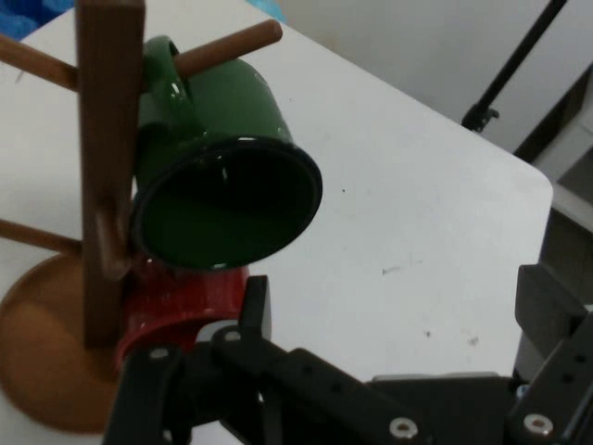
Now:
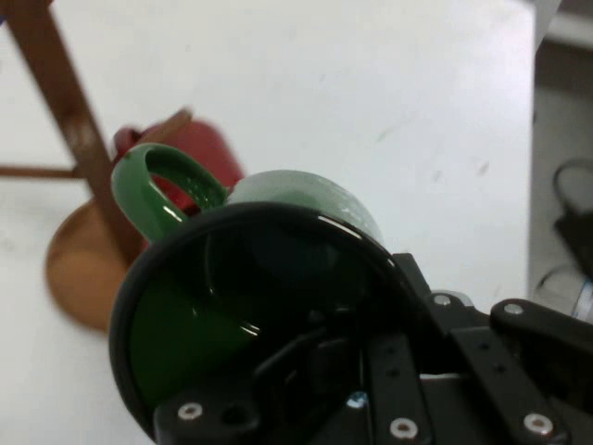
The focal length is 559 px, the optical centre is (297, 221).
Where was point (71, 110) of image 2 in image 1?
[107, 199]
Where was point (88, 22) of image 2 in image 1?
hidden
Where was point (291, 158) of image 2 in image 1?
[290, 267]
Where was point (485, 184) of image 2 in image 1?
[472, 358]
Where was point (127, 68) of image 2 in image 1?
hidden
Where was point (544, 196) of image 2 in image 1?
hidden
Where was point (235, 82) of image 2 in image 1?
hidden
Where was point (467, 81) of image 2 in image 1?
[477, 243]
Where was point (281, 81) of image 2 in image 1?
hidden
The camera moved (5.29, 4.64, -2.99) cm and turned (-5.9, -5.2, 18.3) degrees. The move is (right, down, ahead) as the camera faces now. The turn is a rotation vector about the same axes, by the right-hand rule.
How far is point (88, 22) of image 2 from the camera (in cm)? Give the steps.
Same point in image 1: hidden, so can't triangulate
Depth ≈ 65.0 cm
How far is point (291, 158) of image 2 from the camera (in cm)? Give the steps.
Same point in image 1: (290, 267)
Lens distortion: small
Without the rotation = (290, 267) rotated by (5.9, 5.2, -18.3) degrees = (346, 202)
Shift in x = 346 − 291 = 55 px
Pixels from centre = 346 − 297 = 49 px
Depth = (focal length × move right − pixels from centre × move ahead) / shift = (559 × 5.29 − 49 × (-2.99)) / 55 = (2957.11 − (-146.51)) / 55 = 3103.62 / 55 = 56.4 cm
